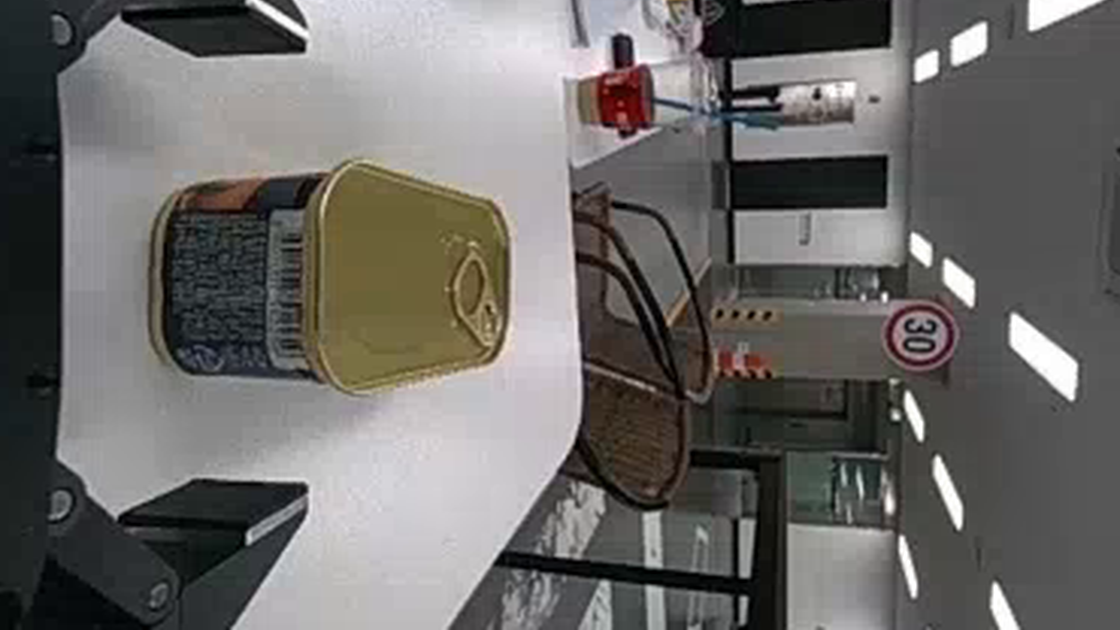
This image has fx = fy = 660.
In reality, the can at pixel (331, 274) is 4.8 cm wide.
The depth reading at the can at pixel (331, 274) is 14.9 cm.
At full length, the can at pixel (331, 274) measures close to 11.0 cm.
